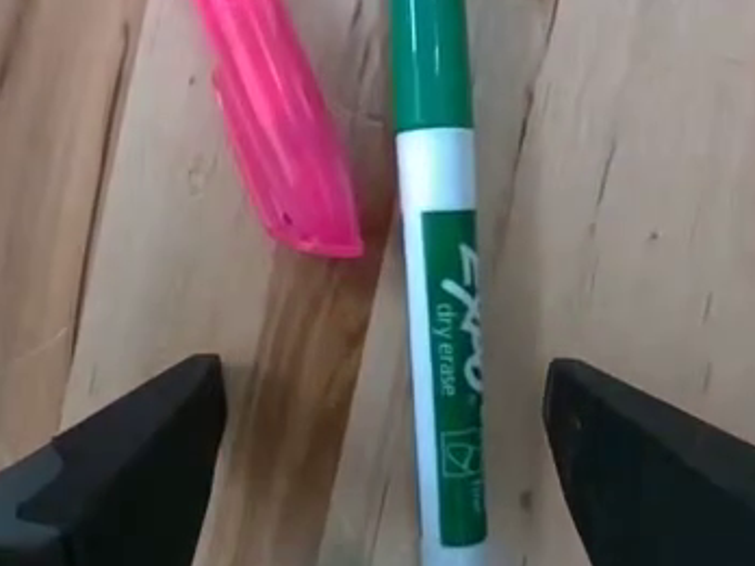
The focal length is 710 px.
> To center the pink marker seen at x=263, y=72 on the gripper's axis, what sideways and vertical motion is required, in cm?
Go 2.0 cm left and 4.8 cm up.
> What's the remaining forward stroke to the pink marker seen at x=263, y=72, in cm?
0.9 cm.
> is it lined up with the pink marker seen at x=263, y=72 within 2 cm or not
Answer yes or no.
no
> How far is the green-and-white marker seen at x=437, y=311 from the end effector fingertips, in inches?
The gap is 0.7 in.
